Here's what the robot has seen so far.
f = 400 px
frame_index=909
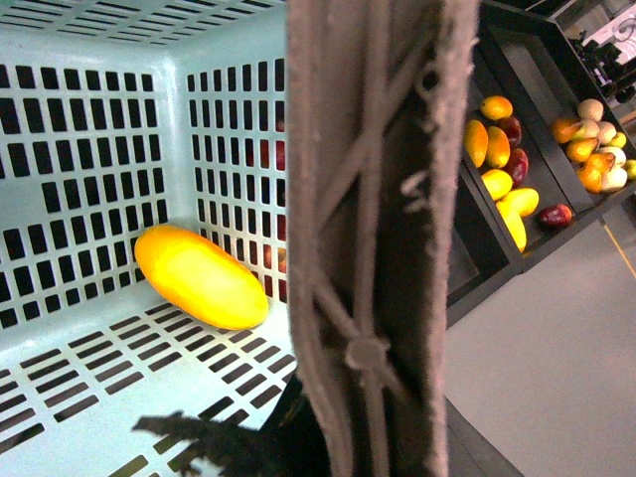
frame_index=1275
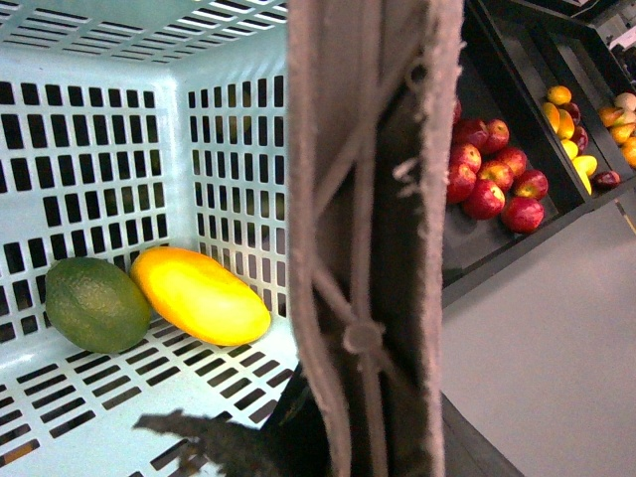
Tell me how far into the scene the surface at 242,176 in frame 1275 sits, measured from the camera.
approximately 11.4 inches
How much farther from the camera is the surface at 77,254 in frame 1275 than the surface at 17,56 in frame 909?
2.4 inches
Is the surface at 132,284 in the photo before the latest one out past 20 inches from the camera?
no
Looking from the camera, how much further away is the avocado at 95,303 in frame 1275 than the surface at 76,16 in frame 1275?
approximately 2.6 inches
